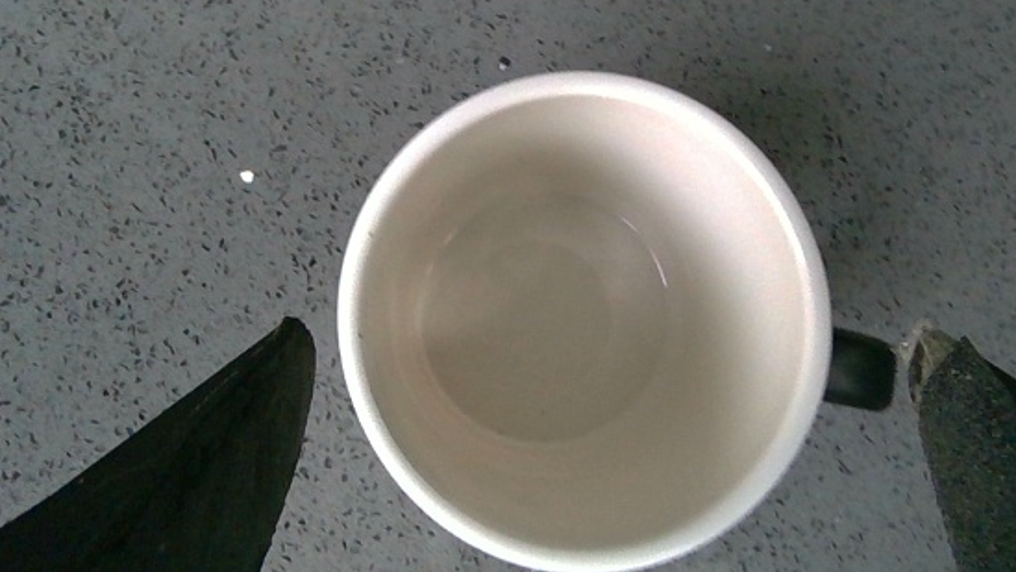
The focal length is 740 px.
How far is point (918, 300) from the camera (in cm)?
23.2
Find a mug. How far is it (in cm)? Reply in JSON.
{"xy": [593, 352], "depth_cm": 21.9}
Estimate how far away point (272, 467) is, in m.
0.09
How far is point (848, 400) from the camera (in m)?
0.15
